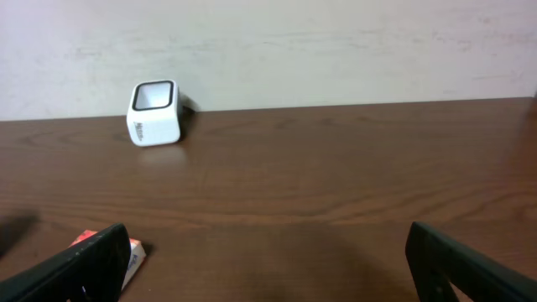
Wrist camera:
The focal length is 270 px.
> So is the scanner left of the fingers, or right of them?
left
> Left or right: which way must the jaws travel to line up with the orange box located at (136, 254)?
left
